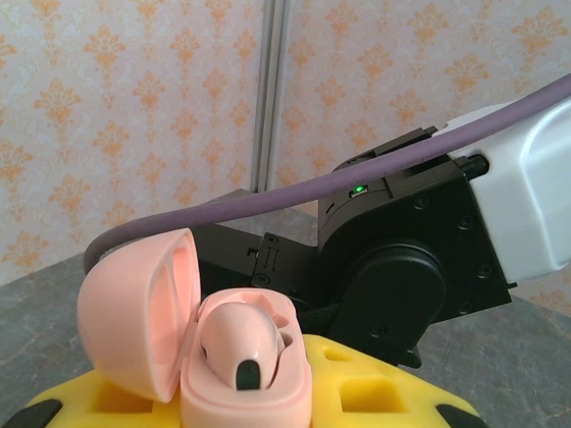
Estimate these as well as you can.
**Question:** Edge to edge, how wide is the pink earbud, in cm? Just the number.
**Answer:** 1.3

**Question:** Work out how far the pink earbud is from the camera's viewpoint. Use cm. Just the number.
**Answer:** 5.8

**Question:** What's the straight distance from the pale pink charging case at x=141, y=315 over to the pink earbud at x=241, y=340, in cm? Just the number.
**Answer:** 1.5

